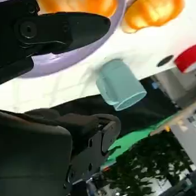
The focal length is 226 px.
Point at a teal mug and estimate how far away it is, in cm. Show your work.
Pixel: (120, 82)
Edges: (102, 97), (133, 74)
Apparent span = √((133 - 102)² + (97 - 74)²) = 39 px
Physical span ≈ 9.3 cm
Distance from the camera = focal length × physical span / apparent span = 226 × 9.3 / 39 = 53.9 cm
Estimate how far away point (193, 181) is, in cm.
411.6
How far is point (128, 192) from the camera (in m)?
3.963
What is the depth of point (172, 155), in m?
3.447
